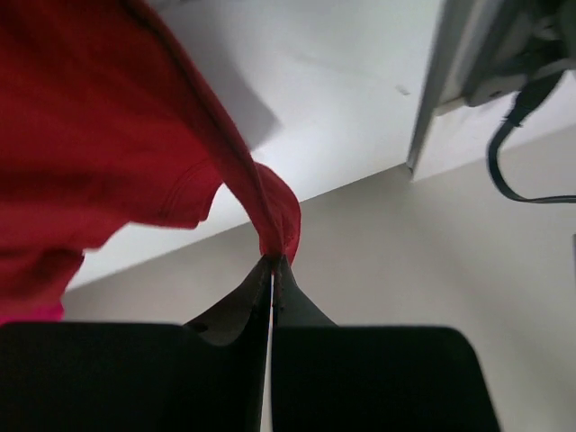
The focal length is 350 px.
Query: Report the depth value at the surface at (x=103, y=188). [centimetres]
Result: I'd estimate 18.3 centimetres.
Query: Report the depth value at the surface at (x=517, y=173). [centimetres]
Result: I'd estimate 36.3 centimetres.
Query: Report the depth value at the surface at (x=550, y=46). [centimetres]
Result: I'd estimate 17.0 centimetres.
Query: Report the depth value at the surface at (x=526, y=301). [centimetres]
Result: I'd estimate 35.1 centimetres.
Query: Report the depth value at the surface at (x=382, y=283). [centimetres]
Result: I'd estimate 38.8 centimetres.
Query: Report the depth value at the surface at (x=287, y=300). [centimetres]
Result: I'd estimate 9.5 centimetres.
